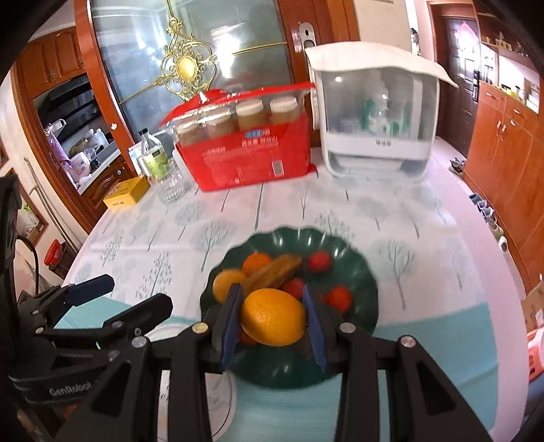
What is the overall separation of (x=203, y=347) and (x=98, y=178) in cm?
171.0

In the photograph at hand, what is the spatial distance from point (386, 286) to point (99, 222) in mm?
858

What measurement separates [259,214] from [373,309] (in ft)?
0.915

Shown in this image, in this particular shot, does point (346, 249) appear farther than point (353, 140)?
No

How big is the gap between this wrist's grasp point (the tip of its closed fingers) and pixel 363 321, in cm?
15.7

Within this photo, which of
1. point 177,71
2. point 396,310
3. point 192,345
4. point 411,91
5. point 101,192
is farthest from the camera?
point 101,192

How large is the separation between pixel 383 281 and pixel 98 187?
1741 mm

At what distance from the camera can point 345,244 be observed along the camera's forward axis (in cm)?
29.7

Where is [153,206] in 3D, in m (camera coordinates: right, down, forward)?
(-0.348, -0.080, 0.529)

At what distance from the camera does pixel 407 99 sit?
0.277 m

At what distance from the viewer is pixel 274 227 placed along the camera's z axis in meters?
0.382

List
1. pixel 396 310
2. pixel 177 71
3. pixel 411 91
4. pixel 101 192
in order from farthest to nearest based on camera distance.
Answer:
pixel 101 192, pixel 177 71, pixel 411 91, pixel 396 310

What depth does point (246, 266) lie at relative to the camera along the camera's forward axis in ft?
0.955

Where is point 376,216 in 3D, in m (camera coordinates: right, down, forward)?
(0.194, -0.032, 0.353)

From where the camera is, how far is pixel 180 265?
0.362 metres

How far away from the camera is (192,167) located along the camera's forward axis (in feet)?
1.442

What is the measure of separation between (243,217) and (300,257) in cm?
17.6

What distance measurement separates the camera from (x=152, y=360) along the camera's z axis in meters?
0.062

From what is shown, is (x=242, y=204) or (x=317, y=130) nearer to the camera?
(x=242, y=204)

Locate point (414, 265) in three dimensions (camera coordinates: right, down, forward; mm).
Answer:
(227, 50, 273)

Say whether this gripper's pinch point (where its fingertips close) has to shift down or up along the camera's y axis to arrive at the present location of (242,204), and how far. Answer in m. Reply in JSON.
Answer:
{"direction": "up", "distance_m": 0.100}

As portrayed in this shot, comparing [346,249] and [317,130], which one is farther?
[317,130]

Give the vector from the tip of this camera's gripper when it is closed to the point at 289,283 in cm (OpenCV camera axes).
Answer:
(2.0, 2.6, 12.9)

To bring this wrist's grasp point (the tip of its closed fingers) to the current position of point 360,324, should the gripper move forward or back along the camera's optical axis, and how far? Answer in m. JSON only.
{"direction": "forward", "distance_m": 0.088}

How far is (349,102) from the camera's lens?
1.051ft

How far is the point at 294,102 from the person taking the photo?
341 millimetres

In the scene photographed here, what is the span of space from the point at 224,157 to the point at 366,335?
0.428 m
